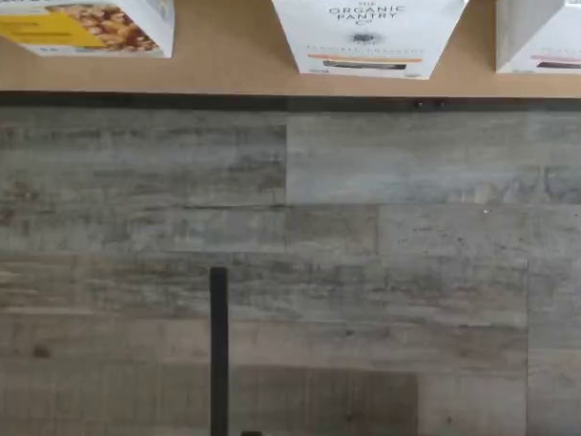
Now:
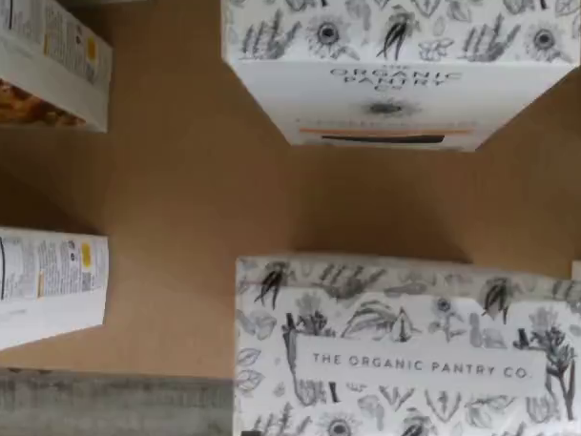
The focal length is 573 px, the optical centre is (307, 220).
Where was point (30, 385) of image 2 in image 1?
[111, 133]
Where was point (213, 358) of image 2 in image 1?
[247, 79]
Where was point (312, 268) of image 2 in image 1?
out of view
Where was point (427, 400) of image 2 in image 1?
out of view
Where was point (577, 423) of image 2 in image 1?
out of view
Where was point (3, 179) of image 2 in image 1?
out of view
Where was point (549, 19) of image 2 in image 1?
out of view
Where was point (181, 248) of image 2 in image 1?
[224, 3]
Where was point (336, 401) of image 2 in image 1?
out of view
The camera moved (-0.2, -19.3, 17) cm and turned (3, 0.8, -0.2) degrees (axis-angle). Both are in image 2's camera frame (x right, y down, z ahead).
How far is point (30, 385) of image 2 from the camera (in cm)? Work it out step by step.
In image 1: (111, 133)
Lens distortion: small
With the camera's turn undone = (111, 133) rotated by (-3, -0.8, 0.2) degrees = (104, 162)
Parallax in y = 162 - 385 = -223 px
Pixels from centre = 162 - 220 = -58 px
Depth = (focal length × move down - pixels from centre × move ahead) / parallax = (573 × (-19.3) - (-58) × 17) / (-223) = (-11058.9 - (-986)) / (-223) = -10072.9 / (-223) = 45.2 cm
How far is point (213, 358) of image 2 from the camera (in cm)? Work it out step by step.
In image 1: (247, 79)
Lens distortion: small
With the camera's turn undone = (247, 79) rotated by (-3, -0.8, 0.2) degrees = (240, 110)
Parallax in y = 110 - 358 = -248 px
Pixels from centre = 110 - 220 = -110 px
Depth = (focal length × move down - pixels from centre × move ahead) / parallax = (573 × (-19.3) - (-110) × 17) / (-248) = (-11058.9 - (-1870)) / (-248) = -9188.9 / (-248) = 37.1 cm
